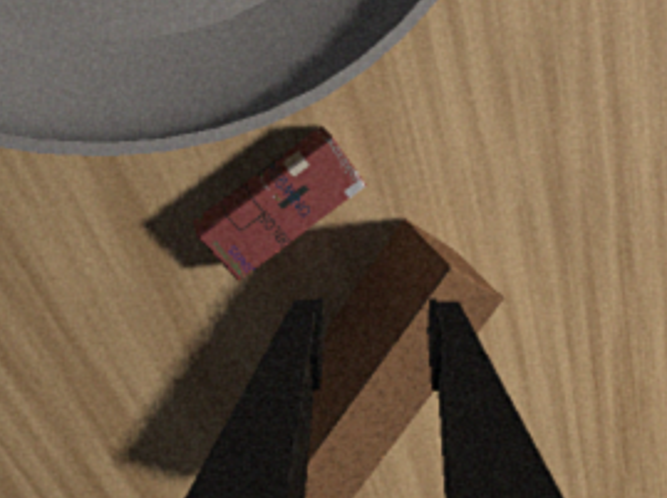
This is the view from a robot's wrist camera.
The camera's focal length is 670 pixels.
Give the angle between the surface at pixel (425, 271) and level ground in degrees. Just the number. 90
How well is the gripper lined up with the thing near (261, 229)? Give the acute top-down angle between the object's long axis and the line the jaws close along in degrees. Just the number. 33
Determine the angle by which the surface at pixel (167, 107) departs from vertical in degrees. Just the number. 51
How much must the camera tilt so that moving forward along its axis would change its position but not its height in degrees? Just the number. 63
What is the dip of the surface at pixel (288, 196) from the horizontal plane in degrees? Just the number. 0
